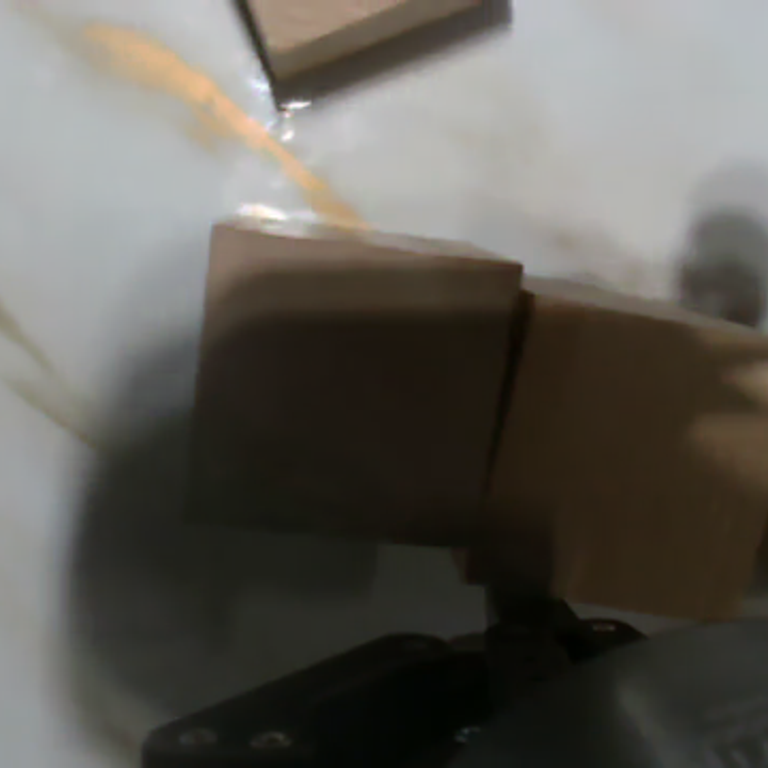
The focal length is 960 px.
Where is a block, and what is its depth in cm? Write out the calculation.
Position in the image: (357, 318)
Edges: (338, 533), (368, 234)
Span in pixels = sqrt((368 - 338)^2 + (533 - 234)^2) = 301 px
True span: about 5.8 cm
Depth = focal length * true span / span in pixels = 960 * 5.8 / 301 = 18.5 cm
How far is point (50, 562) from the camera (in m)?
0.248
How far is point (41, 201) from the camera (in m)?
0.228
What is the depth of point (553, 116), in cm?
23.3
